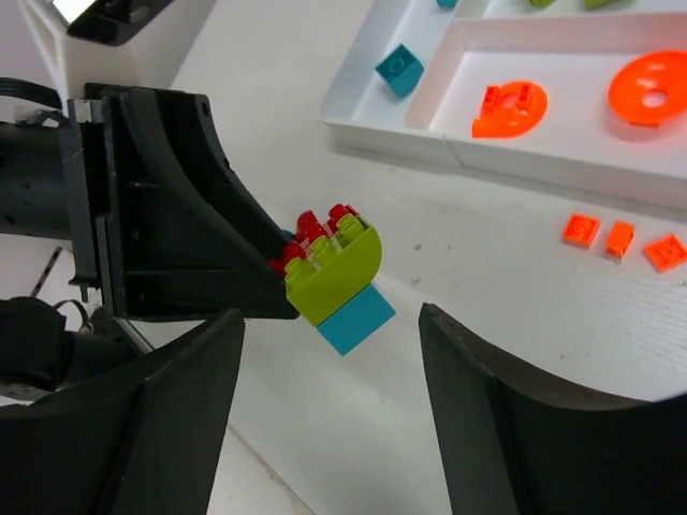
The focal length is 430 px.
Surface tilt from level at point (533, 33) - 83 degrees
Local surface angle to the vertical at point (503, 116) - 57 degrees
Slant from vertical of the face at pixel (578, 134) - 89 degrees
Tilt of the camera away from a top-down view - 40 degrees
